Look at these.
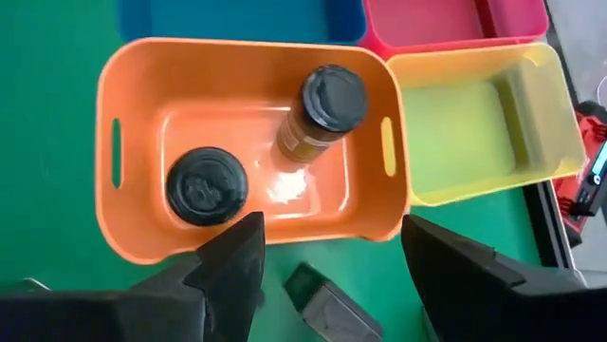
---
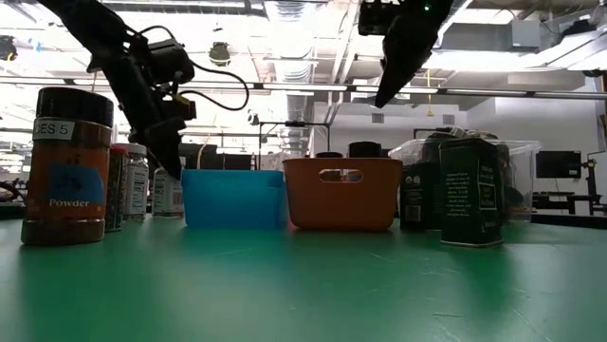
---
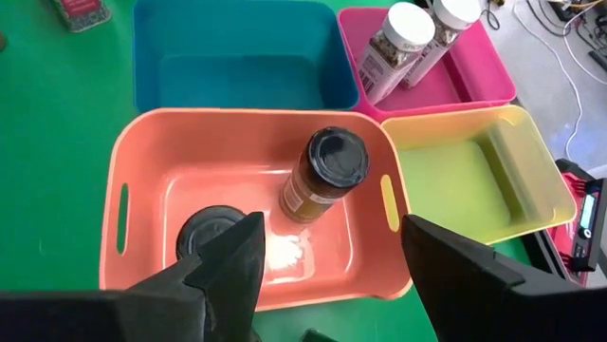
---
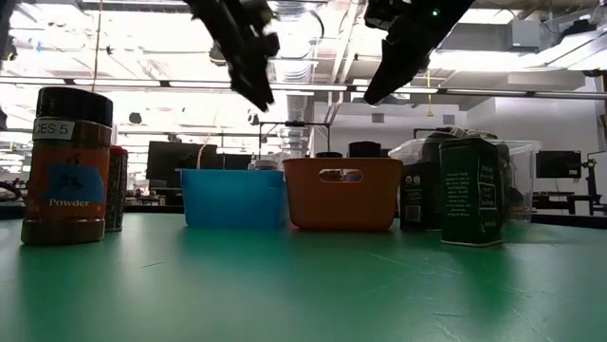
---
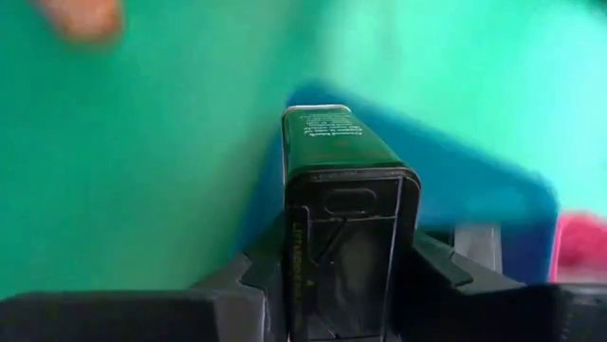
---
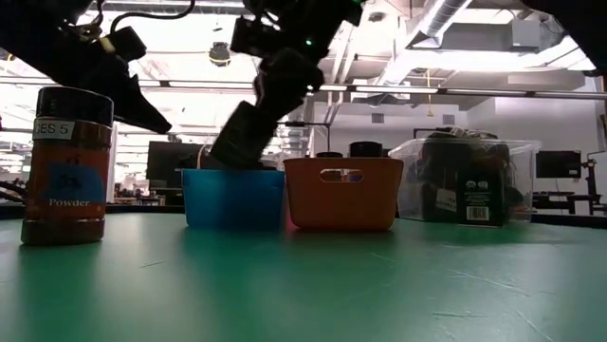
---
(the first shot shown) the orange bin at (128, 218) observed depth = 21 cm.
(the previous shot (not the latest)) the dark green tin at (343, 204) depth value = 7 cm.
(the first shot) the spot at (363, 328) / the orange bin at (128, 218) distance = 17 cm.
